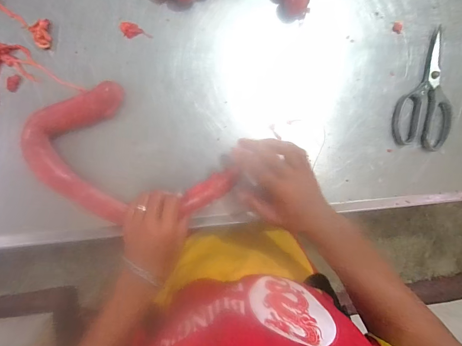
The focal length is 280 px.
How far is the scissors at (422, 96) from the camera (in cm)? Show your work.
Opposite edges: (441, 26), (419, 144)
Actual size across the line of sight ≈ 20.4 cm
Size in pixels = √((441 - 419)² + (144 - 26)²) = 120 px
Distance = focal length × actual size / size in pixels = 280 × 20.4 / 120 = 47.6 cm
